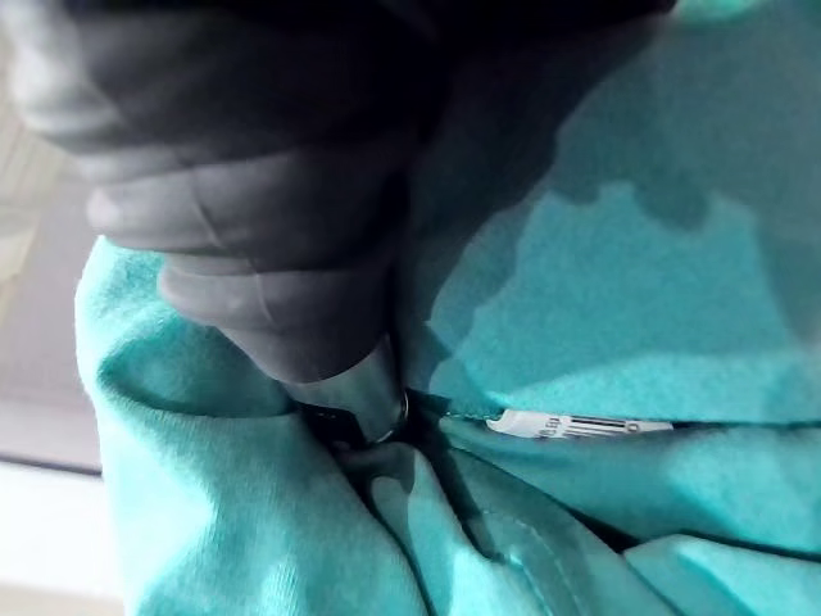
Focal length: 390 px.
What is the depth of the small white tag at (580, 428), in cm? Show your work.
True size ≈ 3.2 cm
Opposite edges: (486, 421), (638, 433)
Size in the image = √((638 − 486)² + (433 − 421)²) = 152 px
Depth = focal length × true size / size in the image = 390 × 3.2 / 152 = 8.2 cm
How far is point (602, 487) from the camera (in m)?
0.084
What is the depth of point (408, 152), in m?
0.067
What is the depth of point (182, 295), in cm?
6.7
